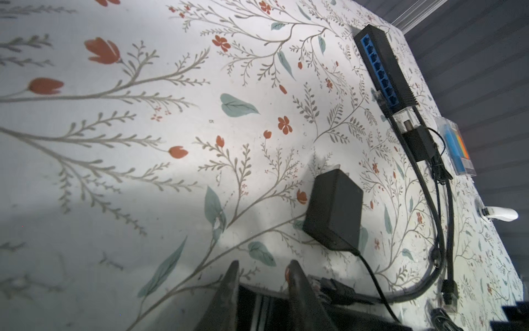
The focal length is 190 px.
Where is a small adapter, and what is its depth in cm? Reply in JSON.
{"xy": [331, 223], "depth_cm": 12.7}
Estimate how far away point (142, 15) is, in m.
0.122
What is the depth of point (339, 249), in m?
0.144
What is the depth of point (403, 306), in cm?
18.4
